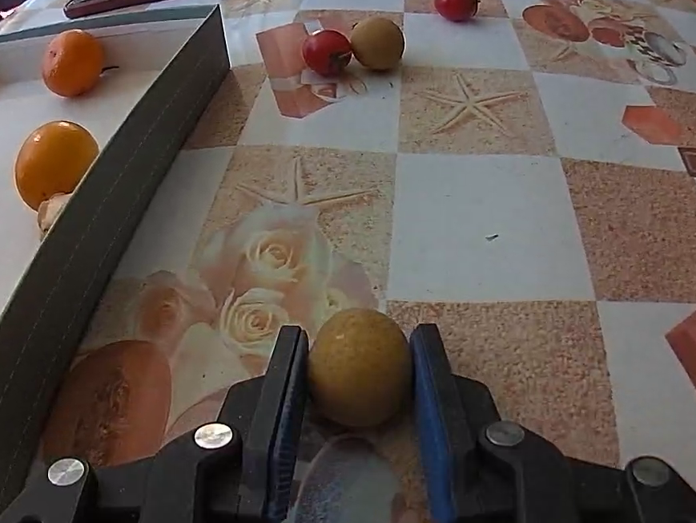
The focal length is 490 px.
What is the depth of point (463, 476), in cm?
6.8
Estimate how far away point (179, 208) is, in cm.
16.9
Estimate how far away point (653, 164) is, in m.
0.18
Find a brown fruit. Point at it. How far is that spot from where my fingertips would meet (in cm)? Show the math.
Where the fingertips would meet: pixel (355, 348), depth: about 13.1 cm
Brown fruit: pixel (360, 366), depth: about 10.3 cm
Forward = object depth - fingertip depth = 10.3 - 13.1 = -2.8 cm
Right of the fingertips: about 0.1 cm
Down from the fingertips: about -0.3 cm
Straight-line distance = sqrt(forward^2 + right^2 + down^2) = sqrt((-2.8)^2 + 0.1^2 + (-0.3)^2) = 2.8 cm
